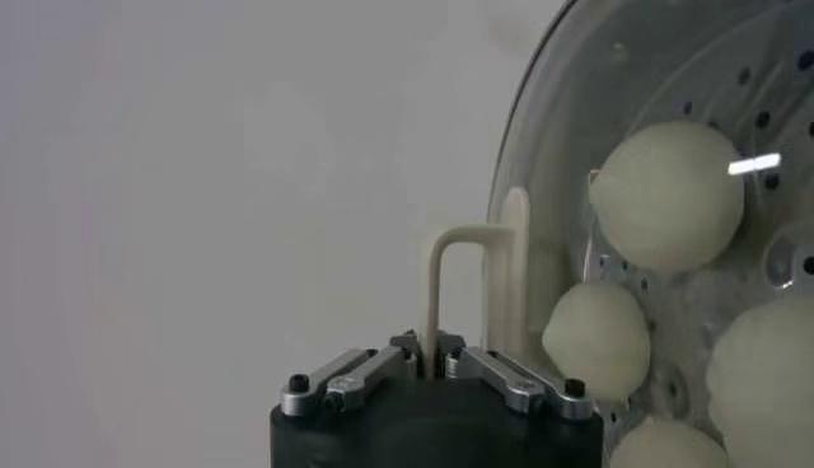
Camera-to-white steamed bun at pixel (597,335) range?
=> 255 mm
